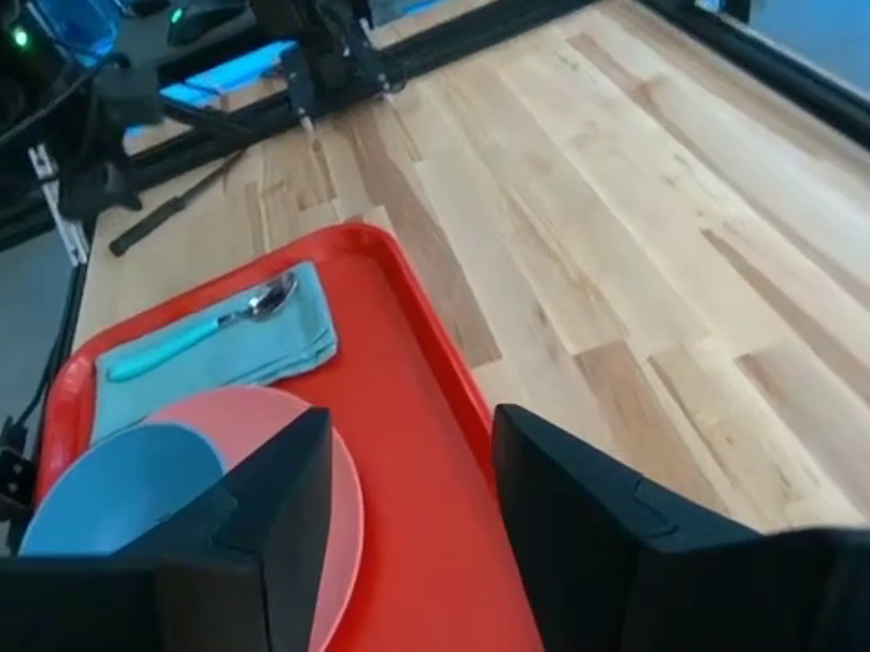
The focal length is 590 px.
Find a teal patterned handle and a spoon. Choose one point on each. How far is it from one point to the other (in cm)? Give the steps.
Teal patterned handle: pixel (145, 361), depth ≈ 54.8 cm
Spoon: pixel (269, 299), depth ≈ 54.6 cm
Difference in the image plane ≈ 12.9 cm
Depth difference = 54.8 - 54.6 = 0.2 cm
Distance = sqrt(difference in the image plane^2 + depth difference^2) = sqrt(12.9^2 + 0.2^2) = 12.9 cm
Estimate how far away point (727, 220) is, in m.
0.455
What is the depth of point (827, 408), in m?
0.348
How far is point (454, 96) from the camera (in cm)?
68.5
